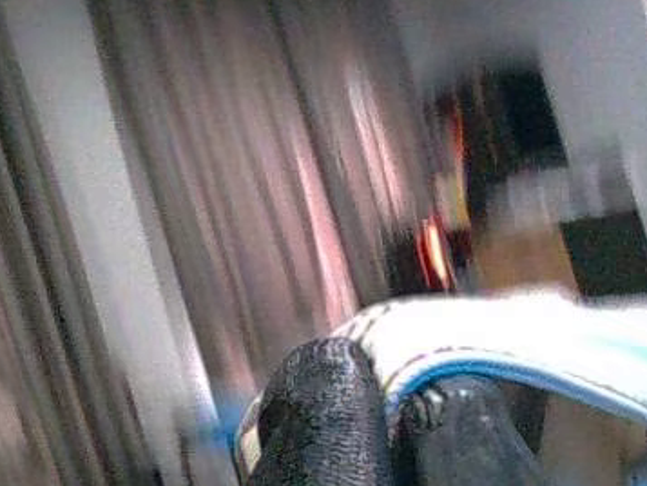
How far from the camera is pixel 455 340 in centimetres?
9.2

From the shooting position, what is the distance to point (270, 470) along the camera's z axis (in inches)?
2.69

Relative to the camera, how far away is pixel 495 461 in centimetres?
6.8

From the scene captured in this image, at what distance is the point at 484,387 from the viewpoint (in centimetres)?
8.3

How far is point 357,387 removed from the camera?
0.256ft

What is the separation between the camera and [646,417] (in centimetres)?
10.0

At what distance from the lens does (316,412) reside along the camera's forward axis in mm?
73

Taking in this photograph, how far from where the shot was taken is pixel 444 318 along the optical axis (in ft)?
0.316

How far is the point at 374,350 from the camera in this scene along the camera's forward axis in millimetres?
90
